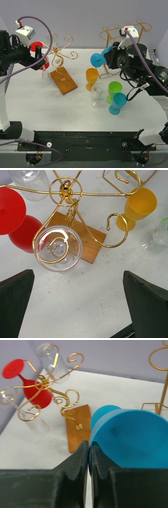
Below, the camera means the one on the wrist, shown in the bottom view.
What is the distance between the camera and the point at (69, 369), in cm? The depth is 91.0 centimetres.
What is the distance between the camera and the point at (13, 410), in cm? The depth is 86.6 centimetres.
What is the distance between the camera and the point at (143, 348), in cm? The depth is 58.5 centimetres.
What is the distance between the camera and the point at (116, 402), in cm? The depth is 70.9 centimetres.
